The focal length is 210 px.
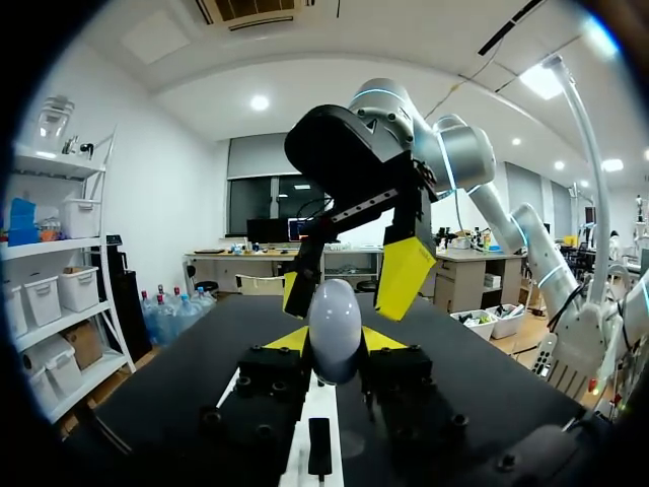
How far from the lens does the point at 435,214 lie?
9.589 feet

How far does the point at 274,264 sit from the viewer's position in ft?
9.178

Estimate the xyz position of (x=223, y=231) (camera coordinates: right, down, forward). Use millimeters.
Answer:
(-1672, -241, 2917)

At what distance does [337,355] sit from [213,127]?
3.263 m

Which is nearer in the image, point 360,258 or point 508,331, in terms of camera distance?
point 508,331

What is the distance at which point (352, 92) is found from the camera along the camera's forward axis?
184.0 cm

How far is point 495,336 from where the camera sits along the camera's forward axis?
1283 mm

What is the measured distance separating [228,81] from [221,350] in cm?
226.4

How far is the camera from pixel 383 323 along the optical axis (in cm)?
49.3

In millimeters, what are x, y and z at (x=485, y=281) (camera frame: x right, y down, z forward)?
(1517, 339, 1743)

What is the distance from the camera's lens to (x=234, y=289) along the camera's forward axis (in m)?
2.818

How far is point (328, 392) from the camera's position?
0.824 feet

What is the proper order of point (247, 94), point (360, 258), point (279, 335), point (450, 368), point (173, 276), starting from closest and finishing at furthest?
point (450, 368), point (279, 335), point (247, 94), point (173, 276), point (360, 258)

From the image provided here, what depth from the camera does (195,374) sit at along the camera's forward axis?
0.251 metres

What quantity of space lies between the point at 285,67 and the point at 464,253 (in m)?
2.527

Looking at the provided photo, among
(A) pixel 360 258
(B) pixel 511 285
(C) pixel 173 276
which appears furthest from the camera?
(A) pixel 360 258

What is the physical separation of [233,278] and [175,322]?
1.552 meters

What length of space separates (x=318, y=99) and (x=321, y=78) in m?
0.405

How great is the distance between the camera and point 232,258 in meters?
2.206

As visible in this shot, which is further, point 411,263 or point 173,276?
point 173,276

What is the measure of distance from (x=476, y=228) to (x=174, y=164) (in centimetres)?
382.7

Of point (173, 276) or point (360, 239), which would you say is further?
point (360, 239)

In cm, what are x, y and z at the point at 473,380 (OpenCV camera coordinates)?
(21.6, 20.8, 23.2)
